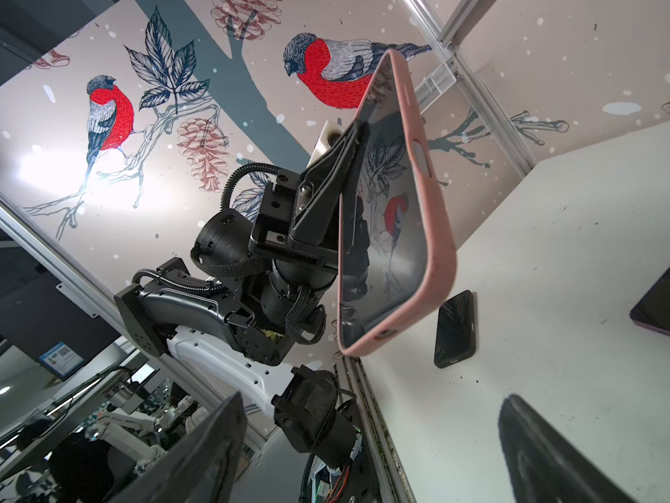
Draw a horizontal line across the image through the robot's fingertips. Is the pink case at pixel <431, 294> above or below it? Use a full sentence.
The pink case at pixel <431, 294> appears above the robot's fingertips in the image.
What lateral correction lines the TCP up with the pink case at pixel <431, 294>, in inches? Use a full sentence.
With respect to the gripper tips, the lateral displacement of the pink case at pixel <431, 294> is 0.7 in to the right.
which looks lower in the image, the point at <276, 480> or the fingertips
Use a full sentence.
The point at <276, 480> is lower in the image.
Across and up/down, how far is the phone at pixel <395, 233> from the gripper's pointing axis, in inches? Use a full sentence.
It's 0.4 in to the right and 1.7 in up in the gripper's frame.
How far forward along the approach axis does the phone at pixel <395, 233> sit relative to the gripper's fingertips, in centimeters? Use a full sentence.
The forward distance from the fingertips along the gripper's axis to the phone at pixel <395, 233> is 3.5 cm.
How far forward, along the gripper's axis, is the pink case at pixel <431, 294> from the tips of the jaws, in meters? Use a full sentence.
Along where the gripper points, the separation between its tips and the pink case at pixel <431, 294> is 0.008 m.
